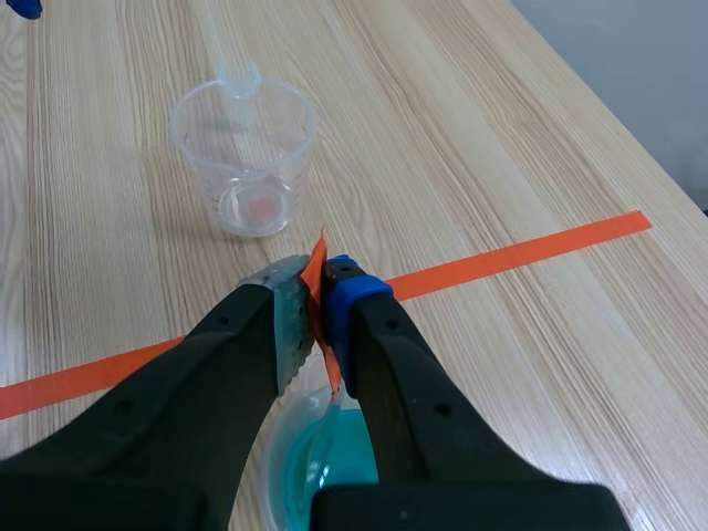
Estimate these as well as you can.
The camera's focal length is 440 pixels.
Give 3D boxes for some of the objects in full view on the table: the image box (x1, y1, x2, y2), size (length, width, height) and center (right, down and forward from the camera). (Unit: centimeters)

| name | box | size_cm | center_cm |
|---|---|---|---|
| clear plastic cup | [170, 77, 316, 237] | [11.5, 9.2, 8.3] | [-7.7, -8.7, 33.0] |

